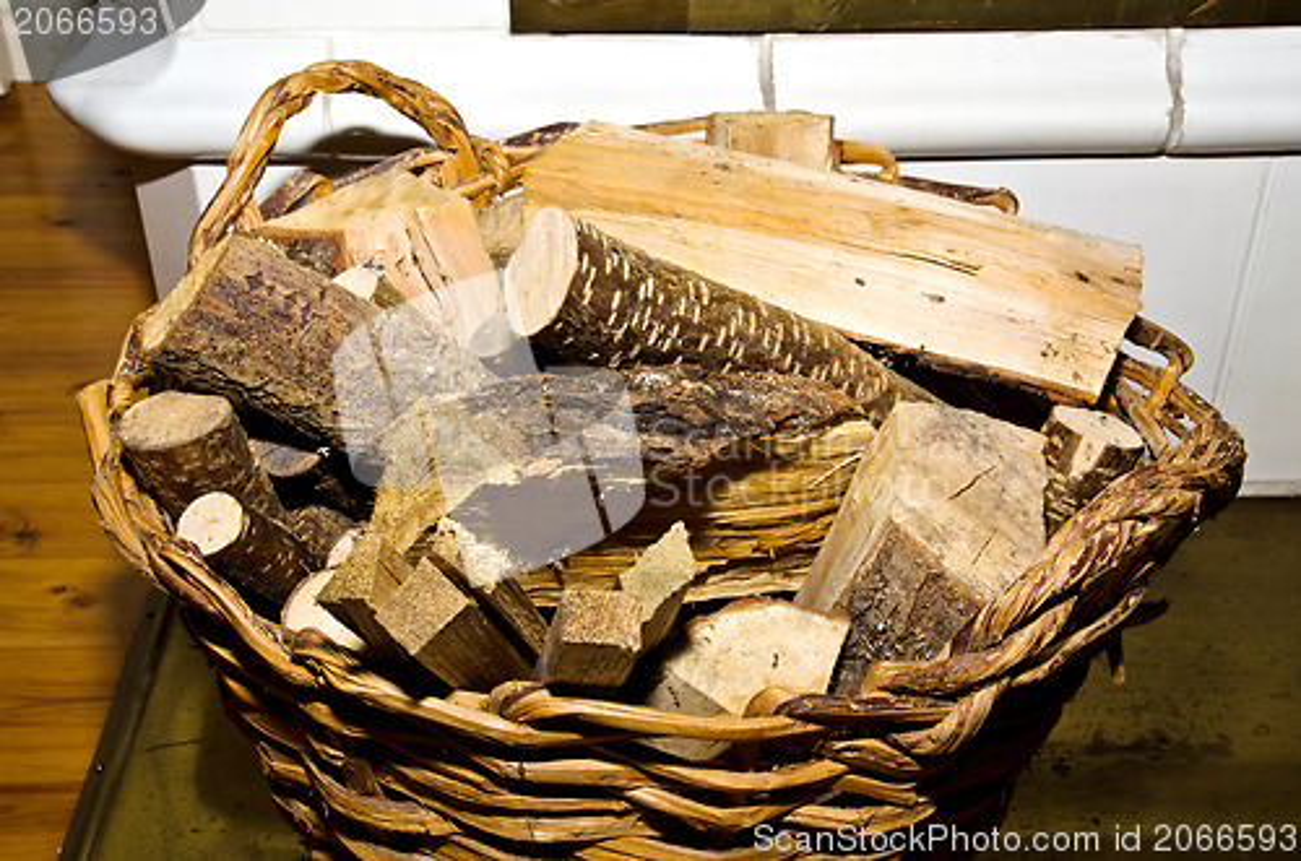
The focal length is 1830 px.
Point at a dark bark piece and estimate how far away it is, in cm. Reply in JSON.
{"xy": [667, 316], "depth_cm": 89.0}
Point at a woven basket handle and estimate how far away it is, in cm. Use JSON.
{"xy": [297, 100], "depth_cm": 97.7}
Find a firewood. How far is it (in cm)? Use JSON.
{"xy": [857, 253], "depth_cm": 96.8}
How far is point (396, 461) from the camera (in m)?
0.84
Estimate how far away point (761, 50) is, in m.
1.19
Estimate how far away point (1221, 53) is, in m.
1.19
